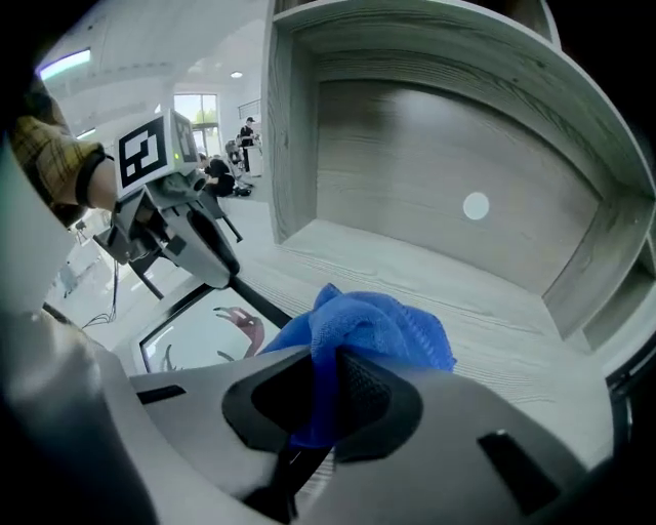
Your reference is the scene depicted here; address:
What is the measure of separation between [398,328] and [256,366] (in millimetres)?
94

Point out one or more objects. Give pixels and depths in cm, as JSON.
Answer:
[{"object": "cloth", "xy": [384, 327], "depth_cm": 10.1}]

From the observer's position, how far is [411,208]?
0.255m

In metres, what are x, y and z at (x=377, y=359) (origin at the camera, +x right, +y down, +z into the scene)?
(0.028, 0.054, 0.079)

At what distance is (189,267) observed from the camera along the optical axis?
126 mm

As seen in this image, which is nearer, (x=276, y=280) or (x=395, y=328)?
(x=395, y=328)

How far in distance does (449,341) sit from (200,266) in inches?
10.95

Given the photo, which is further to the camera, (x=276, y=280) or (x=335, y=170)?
(x=335, y=170)

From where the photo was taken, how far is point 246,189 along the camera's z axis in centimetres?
211.4

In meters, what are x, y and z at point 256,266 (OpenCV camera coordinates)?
(-0.104, 0.001, 0.212)

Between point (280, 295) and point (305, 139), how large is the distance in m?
0.252

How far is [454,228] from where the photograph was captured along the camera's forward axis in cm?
23.6

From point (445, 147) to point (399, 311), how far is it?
0.867 feet

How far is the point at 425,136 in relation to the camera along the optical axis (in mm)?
176

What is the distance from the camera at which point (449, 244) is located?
0.842ft

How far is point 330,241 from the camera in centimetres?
27.3

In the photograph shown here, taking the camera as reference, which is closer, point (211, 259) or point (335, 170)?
point (211, 259)

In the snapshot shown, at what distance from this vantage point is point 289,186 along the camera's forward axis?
0.226 m
